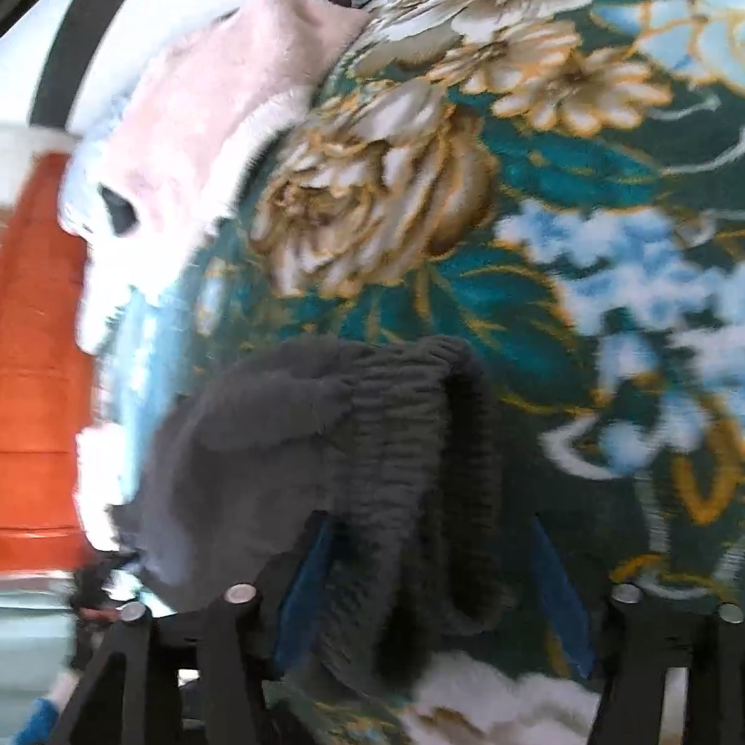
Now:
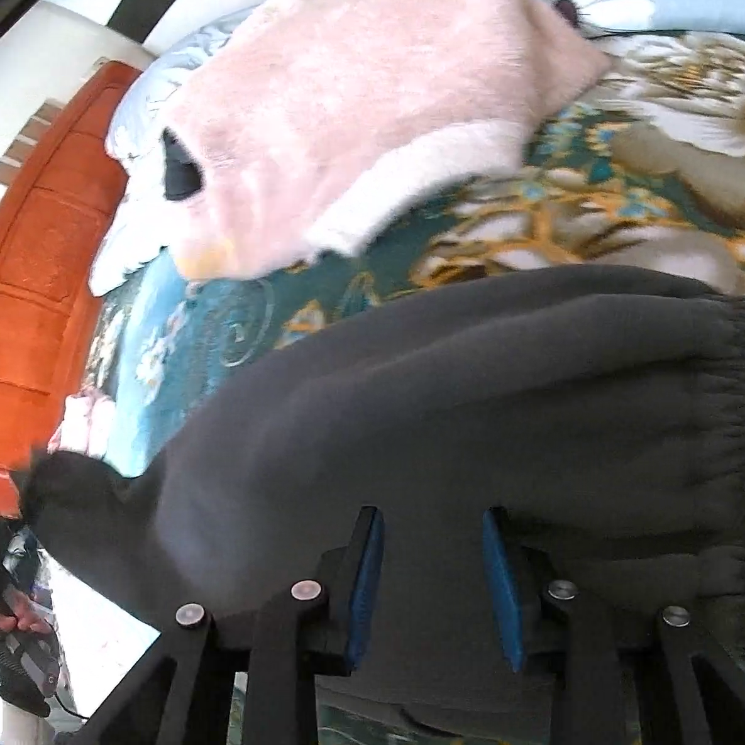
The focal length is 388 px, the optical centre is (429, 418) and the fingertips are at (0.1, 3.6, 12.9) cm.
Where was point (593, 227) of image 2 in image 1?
[342, 121]
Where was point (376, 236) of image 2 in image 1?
[239, 196]
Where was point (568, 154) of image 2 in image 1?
[334, 89]
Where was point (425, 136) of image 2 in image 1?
[243, 121]
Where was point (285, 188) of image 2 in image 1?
[186, 193]
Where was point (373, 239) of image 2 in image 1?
[238, 199]
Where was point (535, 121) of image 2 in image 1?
[314, 79]
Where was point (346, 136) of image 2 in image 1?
[207, 143]
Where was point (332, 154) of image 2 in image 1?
[204, 158]
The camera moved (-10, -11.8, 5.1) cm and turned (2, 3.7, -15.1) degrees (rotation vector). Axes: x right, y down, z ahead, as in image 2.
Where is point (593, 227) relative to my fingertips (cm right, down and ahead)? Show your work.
Match in image 1: (342, 121)
Lens distortion: too large to triangulate
Depth by eye ≈ 16.2 cm
Right of the camera ≈ 8.1 cm
Down from the camera ≈ -9.5 cm
Offset = (right, down, depth) - fingertips = (8.1, -9.5, 16.2) - (0.1, 3.6, 12.9) = (8.0, -13.1, 3.3) cm
If I closed now, would that point be between the fingertips? no
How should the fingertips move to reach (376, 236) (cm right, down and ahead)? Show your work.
Match in image 1: (239, 196)
Lens distortion: too large to triangulate
Depth by eye ≈ 22.5 cm
Right of the camera ≈ -3.4 cm
Down from the camera ≈ -11.6 cm
Offset = (right, down, depth) - fingertips = (-3.4, -11.6, 22.5) - (0.1, 3.6, 12.9) = (-3.5, -15.2, 9.6) cm
If I closed now, would that point be between the fingertips? no
